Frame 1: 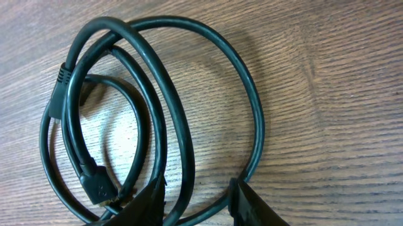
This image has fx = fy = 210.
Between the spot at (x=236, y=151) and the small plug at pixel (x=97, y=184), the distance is 8.4 centimetres.
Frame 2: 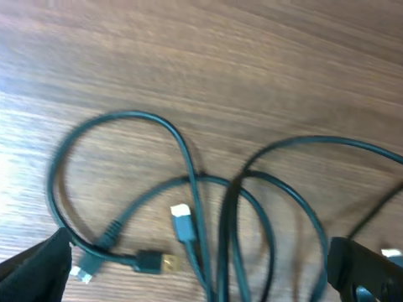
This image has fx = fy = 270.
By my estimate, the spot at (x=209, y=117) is 23.3 centimetres from the camera.
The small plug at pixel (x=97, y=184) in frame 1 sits 12.0 centimetres from the camera.
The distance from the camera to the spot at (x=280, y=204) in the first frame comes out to 10.6 centimetres.
